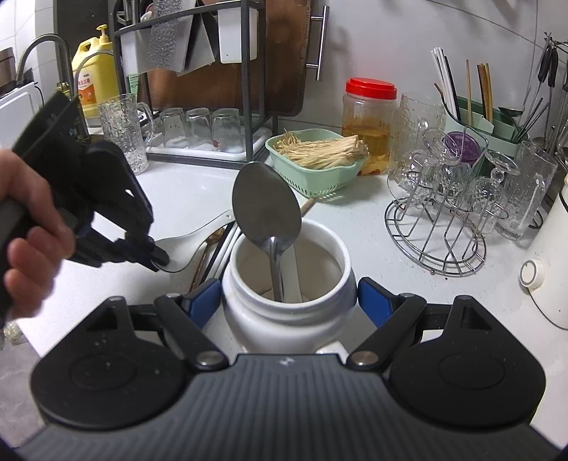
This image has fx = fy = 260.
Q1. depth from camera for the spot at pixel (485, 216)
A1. 11.5 inches

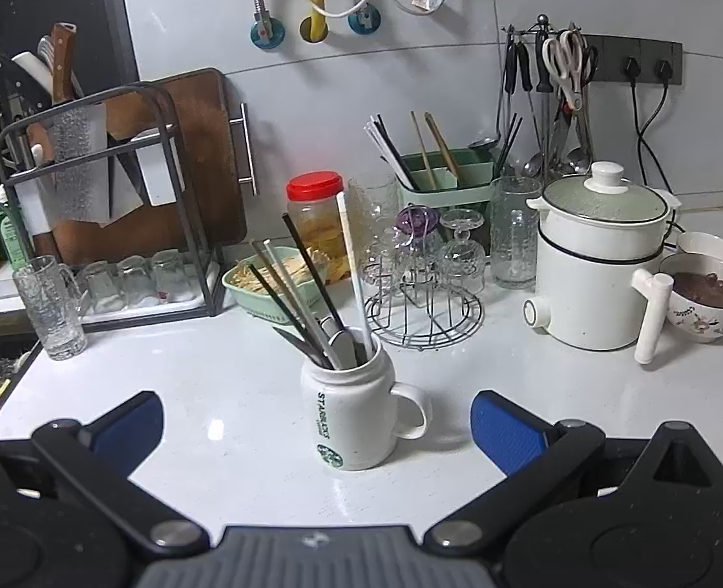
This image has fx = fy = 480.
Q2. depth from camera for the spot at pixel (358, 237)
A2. 30.2 inches

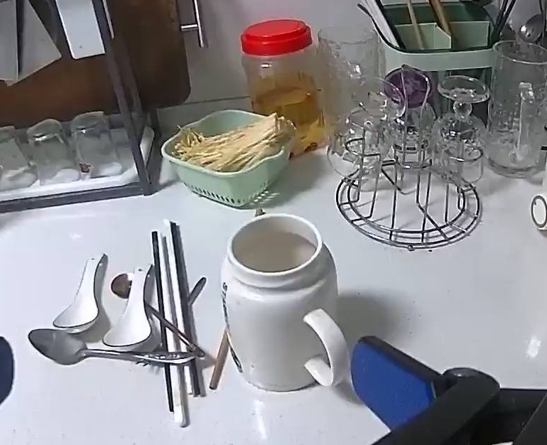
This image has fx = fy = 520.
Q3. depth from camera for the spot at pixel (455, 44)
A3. 24.8 inches

